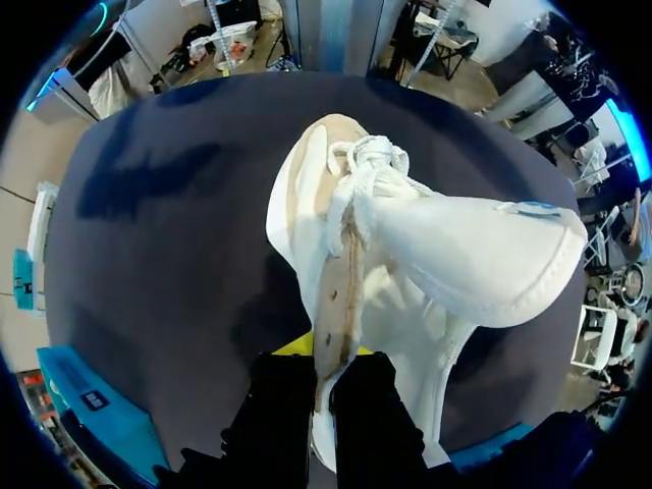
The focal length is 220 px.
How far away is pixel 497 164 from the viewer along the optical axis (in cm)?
26.8

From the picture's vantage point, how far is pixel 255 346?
0.736 ft

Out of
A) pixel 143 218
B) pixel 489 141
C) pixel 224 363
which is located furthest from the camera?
pixel 489 141

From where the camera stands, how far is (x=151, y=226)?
0.24 m

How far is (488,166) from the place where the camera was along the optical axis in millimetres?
266

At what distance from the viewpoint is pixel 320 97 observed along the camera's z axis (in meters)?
0.28

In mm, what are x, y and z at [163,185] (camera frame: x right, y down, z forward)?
(-244, -97, 250)

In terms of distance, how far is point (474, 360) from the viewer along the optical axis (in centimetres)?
22.4

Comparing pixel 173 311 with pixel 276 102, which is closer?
pixel 173 311

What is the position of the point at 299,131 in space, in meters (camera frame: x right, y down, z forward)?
(-0.034, -0.162, 0.263)

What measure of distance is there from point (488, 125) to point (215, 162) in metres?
0.50

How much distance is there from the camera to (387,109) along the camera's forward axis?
0.27 m

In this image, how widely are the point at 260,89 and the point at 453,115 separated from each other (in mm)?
342

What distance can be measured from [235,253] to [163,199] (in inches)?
6.11

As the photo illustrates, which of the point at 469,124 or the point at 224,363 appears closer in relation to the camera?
the point at 224,363

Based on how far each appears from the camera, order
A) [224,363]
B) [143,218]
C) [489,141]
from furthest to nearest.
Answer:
[489,141]
[143,218]
[224,363]

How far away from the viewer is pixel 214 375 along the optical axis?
21.7 centimetres

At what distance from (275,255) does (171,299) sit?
159 mm

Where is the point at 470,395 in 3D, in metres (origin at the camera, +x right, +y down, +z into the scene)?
(0.225, 0.225, 0.216)

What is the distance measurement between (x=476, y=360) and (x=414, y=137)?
0.34 m

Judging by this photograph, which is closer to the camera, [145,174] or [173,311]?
[173,311]

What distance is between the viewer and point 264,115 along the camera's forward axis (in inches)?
10.56

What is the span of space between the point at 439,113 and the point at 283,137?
0.27 meters
